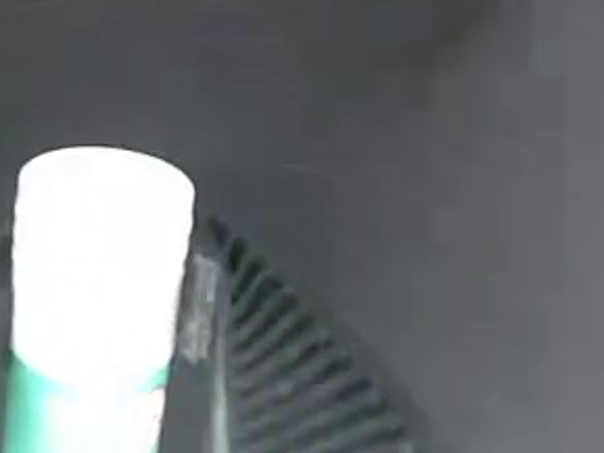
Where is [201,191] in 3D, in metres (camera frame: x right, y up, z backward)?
(-0.018, 0.006, -0.174)

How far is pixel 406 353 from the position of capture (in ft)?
0.661

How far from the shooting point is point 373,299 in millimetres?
195

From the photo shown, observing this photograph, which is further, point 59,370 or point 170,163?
point 170,163

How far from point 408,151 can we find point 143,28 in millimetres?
59

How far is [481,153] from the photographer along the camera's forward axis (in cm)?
19.5

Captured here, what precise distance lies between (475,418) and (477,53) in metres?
0.078

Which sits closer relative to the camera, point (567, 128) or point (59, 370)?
point (59, 370)

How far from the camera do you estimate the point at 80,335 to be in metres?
0.118

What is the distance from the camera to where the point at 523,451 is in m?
0.218

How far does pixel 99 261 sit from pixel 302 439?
35 millimetres

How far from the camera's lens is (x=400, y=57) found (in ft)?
0.601

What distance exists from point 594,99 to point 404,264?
2.05 inches

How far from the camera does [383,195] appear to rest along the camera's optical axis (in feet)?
0.623

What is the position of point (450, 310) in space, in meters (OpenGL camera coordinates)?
(0.030, -0.017, -0.203)

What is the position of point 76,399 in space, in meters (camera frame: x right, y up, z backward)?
(-0.029, -0.022, -0.122)

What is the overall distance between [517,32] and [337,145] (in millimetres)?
43

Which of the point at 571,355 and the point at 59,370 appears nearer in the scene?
the point at 59,370

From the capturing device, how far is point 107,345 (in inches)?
4.72

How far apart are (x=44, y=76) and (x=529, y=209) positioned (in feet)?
0.341

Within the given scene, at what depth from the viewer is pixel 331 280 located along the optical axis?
0.191 meters
